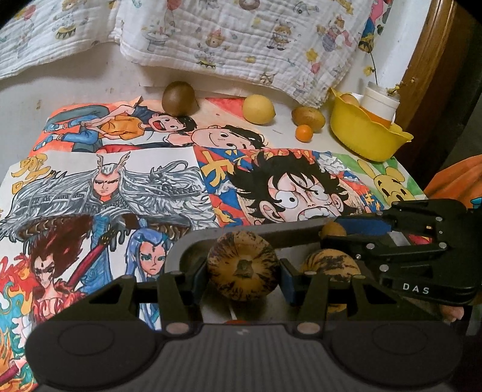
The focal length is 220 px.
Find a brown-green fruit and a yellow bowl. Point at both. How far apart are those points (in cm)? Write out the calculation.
Brown-green fruit: pixel (243, 267), depth ≈ 13.6 cm
Yellow bowl: pixel (367, 138), depth ≈ 38.6 cm
Gap across the image ≈ 30.8 cm
Depth gap = 38.6 - 13.6 = 25.0 cm
Straight-line distance = √(gap across the image² + depth gap²) = √(30.8² + 25.0²) = 39.7 cm
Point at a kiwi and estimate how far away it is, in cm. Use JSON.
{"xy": [178, 97], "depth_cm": 31.9}
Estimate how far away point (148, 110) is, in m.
0.335
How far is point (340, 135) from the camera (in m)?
0.437
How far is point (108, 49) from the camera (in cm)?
24.2
